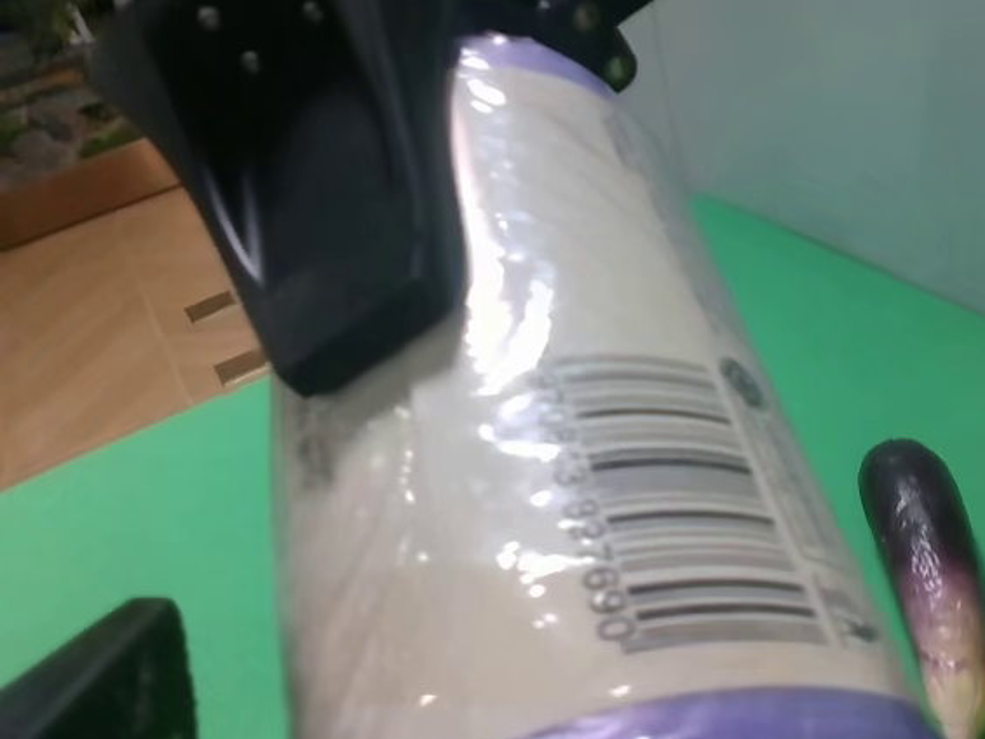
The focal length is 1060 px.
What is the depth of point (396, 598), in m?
0.098
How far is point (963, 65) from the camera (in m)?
0.547
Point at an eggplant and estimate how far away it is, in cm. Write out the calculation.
Position in the image: (916, 513)
Opposite edges: (903, 614), (982, 587)
Span in pixels = sqrt((982 - 903)**2 + (614 - 587)**2) = 83 px
True span ~ 3.4 cm
Distance = focal length * true span / span in pixels = 1060 * 3.4 / 83 = 43.4 cm
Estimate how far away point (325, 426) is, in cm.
11.4
